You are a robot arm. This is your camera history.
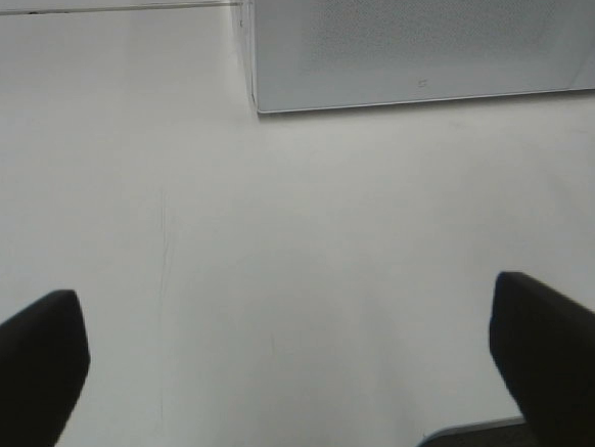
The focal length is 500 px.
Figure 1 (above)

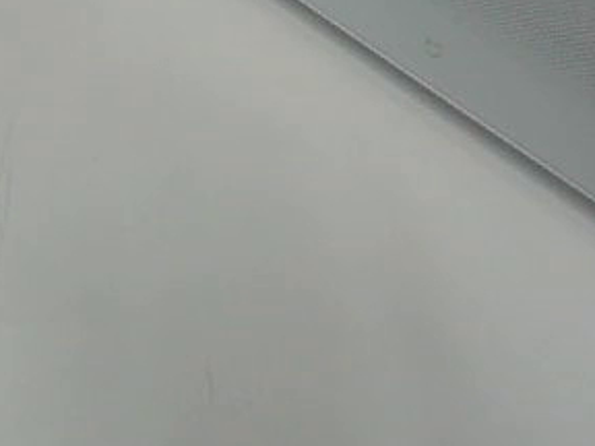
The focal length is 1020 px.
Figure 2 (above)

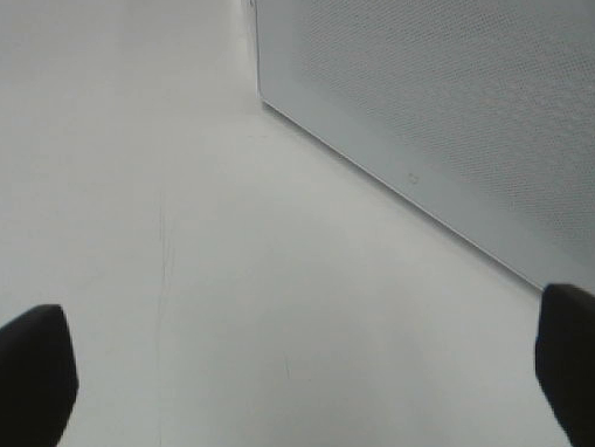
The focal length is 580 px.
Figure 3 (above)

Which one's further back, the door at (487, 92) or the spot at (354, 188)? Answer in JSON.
{"value": "spot at (354, 188)"}
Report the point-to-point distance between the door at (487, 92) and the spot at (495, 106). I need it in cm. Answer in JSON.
{"value_cm": 1.0}
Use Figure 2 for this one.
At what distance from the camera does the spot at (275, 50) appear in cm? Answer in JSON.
{"value_cm": 48.8}
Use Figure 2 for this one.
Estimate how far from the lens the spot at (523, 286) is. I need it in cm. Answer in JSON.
{"value_cm": 42.8}
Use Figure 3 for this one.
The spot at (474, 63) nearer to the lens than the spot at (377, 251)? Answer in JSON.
{"value": true}
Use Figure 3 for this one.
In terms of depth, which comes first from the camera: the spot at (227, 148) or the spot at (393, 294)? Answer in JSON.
{"value": "spot at (393, 294)"}
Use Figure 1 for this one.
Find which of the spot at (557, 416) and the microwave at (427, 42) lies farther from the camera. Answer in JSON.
{"value": "microwave at (427, 42)"}
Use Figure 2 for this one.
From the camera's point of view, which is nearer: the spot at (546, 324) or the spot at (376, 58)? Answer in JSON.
{"value": "spot at (546, 324)"}
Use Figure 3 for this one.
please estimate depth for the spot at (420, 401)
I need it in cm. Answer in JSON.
{"value_cm": 37.7}
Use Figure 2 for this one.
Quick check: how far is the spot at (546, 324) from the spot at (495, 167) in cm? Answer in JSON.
{"value_cm": 7.5}
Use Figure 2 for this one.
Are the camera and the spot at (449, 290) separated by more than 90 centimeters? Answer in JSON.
{"value": false}
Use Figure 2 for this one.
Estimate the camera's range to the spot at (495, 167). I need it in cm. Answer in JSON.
{"value_cm": 45.8}
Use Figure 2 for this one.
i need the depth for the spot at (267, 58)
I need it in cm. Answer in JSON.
{"value_cm": 48.4}
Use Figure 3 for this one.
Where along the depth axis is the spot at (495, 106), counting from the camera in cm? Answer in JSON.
{"value_cm": 34.9}
